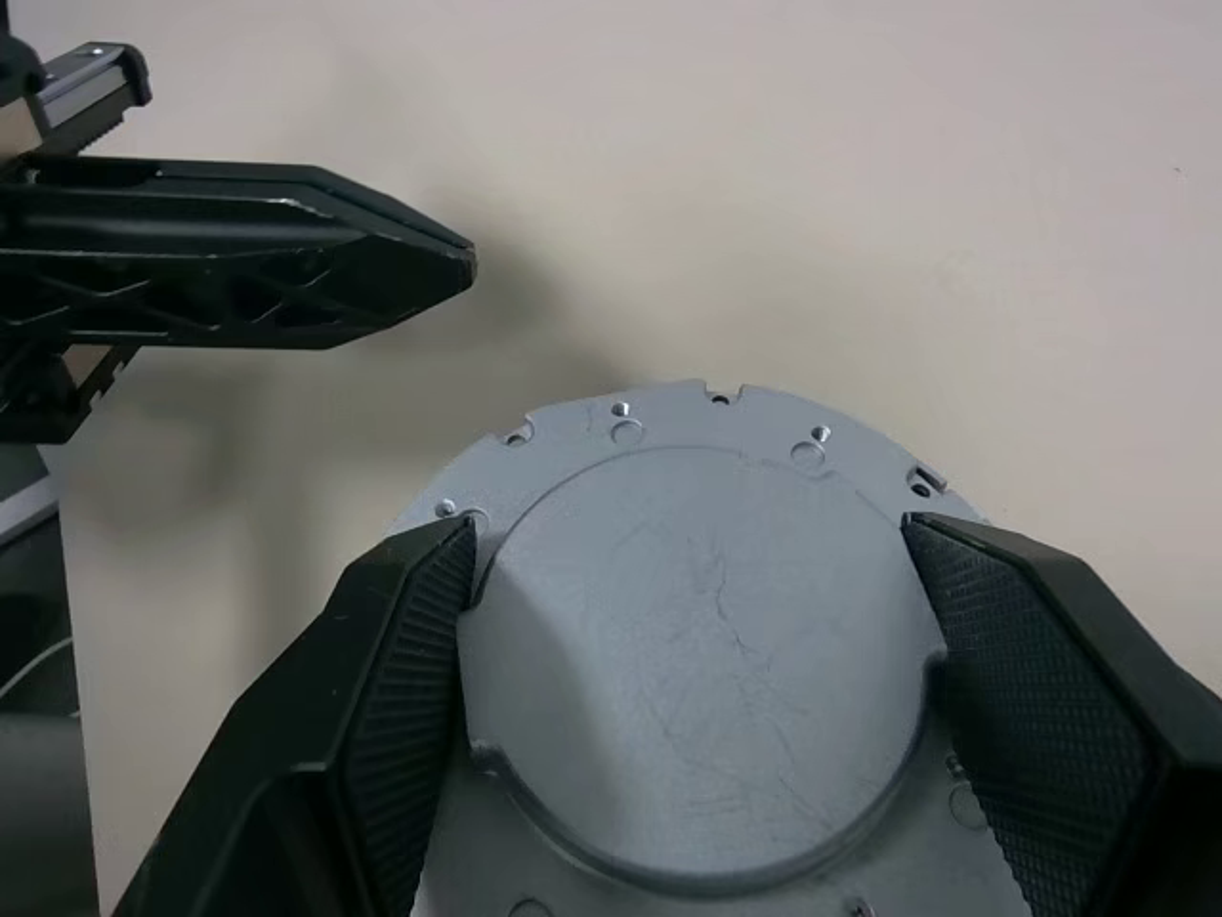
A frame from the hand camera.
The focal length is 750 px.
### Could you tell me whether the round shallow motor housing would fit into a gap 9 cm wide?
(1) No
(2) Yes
(2) Yes

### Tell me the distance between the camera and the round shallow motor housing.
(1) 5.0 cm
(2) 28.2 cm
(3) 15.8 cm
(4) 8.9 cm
(4) 8.9 cm

